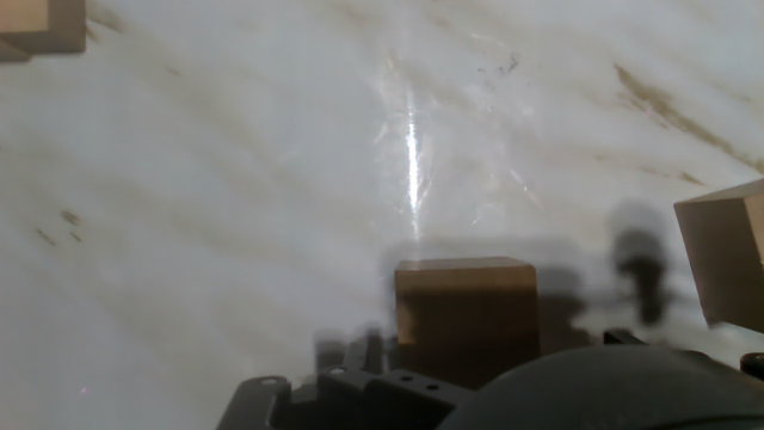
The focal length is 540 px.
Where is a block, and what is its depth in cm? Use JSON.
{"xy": [466, 299], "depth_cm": 21.8}
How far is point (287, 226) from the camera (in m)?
0.282
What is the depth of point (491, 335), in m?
0.217
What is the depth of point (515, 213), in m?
0.277
